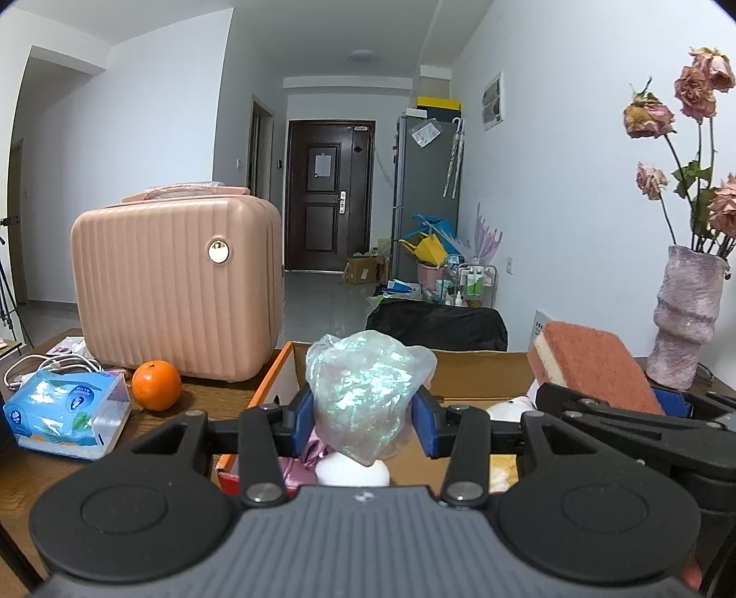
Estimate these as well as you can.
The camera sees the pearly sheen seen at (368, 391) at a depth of 0.13 m.
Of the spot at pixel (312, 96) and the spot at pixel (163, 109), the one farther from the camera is the spot at pixel (312, 96).
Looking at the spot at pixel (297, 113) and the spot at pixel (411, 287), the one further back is the spot at pixel (297, 113).
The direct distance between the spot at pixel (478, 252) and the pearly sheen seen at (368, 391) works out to 2.32 m.
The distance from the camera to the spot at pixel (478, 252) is 2.28 m.
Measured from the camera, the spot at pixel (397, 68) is 3.34 m away.
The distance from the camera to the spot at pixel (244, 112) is 2.68 m.
